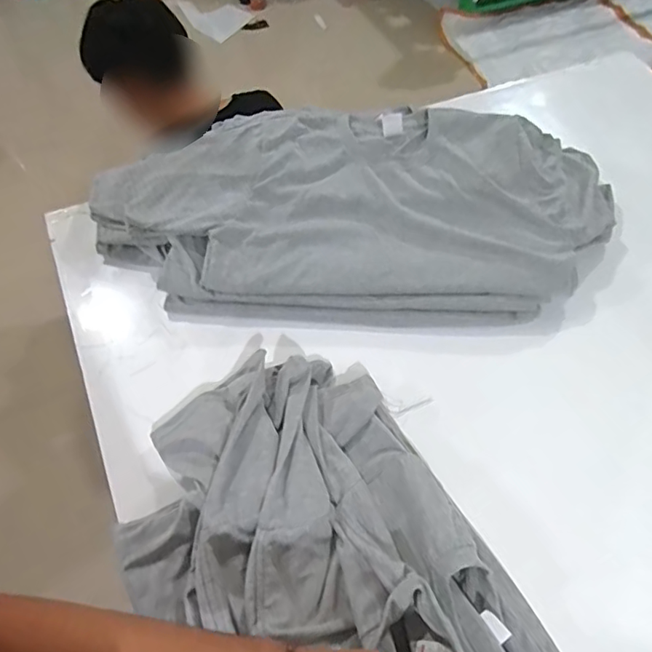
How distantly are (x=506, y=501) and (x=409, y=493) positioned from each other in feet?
0.49

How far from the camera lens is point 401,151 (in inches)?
30.82

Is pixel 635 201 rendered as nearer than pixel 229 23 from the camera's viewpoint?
Yes

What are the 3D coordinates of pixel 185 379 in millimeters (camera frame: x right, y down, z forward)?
(-183, 70, 672)

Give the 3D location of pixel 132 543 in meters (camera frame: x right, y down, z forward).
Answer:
(-0.201, 0.226, 0.535)

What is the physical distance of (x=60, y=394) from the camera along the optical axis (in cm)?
154.4

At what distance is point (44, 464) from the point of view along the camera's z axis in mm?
1508

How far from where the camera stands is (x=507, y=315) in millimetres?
719

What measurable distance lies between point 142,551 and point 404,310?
1.408 feet

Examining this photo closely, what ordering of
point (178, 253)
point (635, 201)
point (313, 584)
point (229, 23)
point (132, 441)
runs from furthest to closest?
1. point (229, 23)
2. point (635, 201)
3. point (178, 253)
4. point (132, 441)
5. point (313, 584)

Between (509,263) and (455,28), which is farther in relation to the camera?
(455,28)

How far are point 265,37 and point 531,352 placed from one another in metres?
2.44

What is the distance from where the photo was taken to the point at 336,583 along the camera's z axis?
0.53 meters

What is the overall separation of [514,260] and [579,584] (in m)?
0.41

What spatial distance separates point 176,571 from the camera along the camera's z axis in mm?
530

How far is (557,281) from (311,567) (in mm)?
500

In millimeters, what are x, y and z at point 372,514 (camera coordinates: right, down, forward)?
(50, 205, 558)

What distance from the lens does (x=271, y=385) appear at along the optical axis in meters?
0.66

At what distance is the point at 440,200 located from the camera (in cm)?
74.0

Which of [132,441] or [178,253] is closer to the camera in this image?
[132,441]

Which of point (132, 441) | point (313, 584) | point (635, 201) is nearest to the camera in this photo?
point (313, 584)

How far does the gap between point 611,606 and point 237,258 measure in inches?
23.84

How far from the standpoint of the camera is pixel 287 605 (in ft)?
1.65
